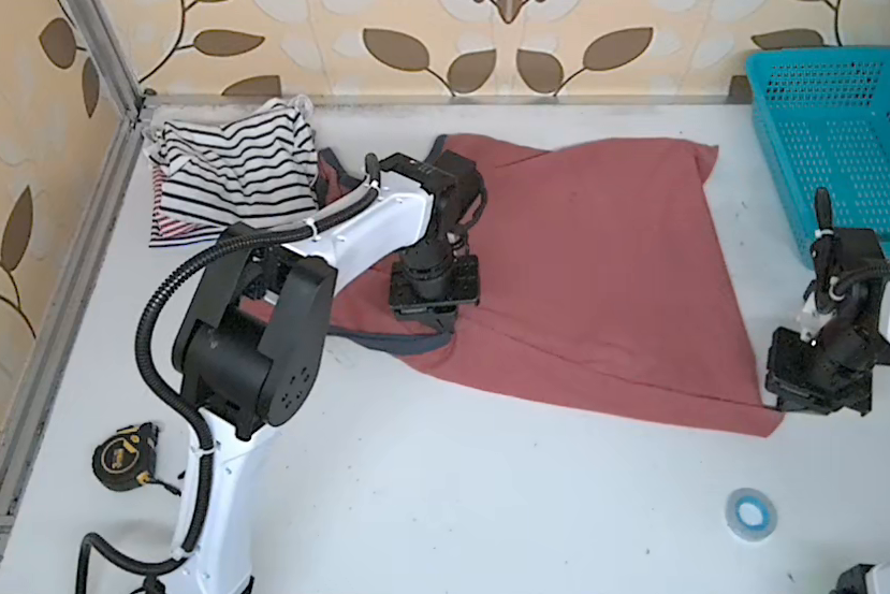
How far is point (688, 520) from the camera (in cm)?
84.5
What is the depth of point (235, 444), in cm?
58.0
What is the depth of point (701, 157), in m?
1.145
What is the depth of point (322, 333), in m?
0.583
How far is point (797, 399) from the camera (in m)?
0.813
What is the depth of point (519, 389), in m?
0.928
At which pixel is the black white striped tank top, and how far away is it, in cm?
(222, 176), 105.0 cm
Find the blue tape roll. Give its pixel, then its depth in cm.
(752, 517), 84.2 cm
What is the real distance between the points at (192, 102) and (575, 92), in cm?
60.4
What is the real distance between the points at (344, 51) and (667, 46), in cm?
48.7
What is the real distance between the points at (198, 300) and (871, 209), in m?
0.930
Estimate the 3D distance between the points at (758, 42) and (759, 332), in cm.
45.2
